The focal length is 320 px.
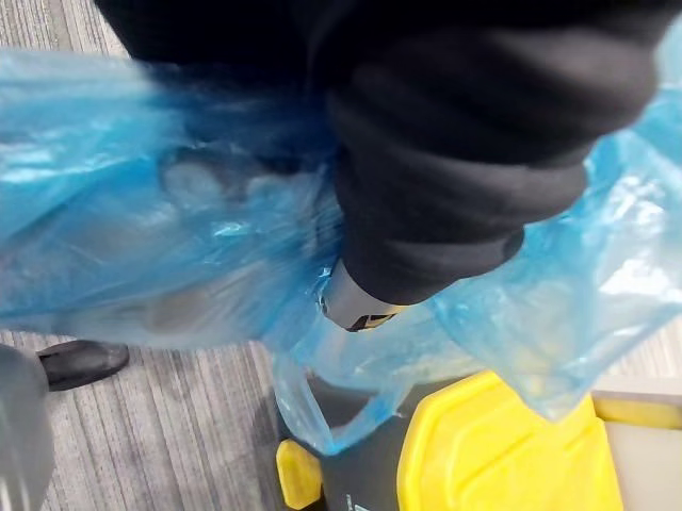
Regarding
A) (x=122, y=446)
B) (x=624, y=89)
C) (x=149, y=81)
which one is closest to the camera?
(x=624, y=89)

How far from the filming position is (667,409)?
37.5 cm

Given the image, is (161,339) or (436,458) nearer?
(161,339)

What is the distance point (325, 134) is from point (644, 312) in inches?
4.95

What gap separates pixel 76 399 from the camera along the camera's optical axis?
48.6cm

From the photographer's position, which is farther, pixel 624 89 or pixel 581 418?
pixel 581 418

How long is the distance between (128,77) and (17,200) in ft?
0.131

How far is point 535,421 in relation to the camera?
334mm

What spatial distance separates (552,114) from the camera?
41 mm

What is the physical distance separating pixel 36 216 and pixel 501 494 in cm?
37.2

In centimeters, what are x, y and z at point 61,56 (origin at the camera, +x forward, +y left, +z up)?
(7.2, 6.6, 4.8)

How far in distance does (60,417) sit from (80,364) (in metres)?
0.081

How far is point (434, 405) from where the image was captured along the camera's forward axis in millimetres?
295

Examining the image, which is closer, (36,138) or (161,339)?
(36,138)

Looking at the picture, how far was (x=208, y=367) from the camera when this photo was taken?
0.582 meters

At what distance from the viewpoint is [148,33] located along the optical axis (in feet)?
0.209

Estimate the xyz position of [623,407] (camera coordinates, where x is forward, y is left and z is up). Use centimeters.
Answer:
(40.8, -35.3, -18.2)

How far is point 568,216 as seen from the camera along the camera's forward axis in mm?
105

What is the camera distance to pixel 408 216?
0.186 feet

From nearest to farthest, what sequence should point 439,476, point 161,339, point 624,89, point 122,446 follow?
point 624,89 < point 161,339 < point 439,476 < point 122,446

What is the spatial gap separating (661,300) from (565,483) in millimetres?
343

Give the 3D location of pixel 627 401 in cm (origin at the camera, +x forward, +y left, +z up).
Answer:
(40.5, -35.4, -17.4)

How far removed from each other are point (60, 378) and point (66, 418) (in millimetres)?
63
